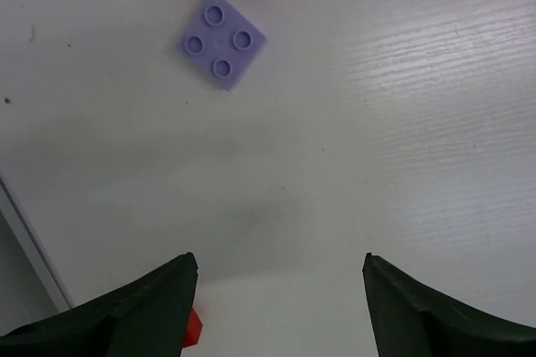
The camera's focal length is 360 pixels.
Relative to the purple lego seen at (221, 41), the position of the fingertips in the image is lower.
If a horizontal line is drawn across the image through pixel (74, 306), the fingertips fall above it.
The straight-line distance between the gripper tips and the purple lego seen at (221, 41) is 11 centimetres.
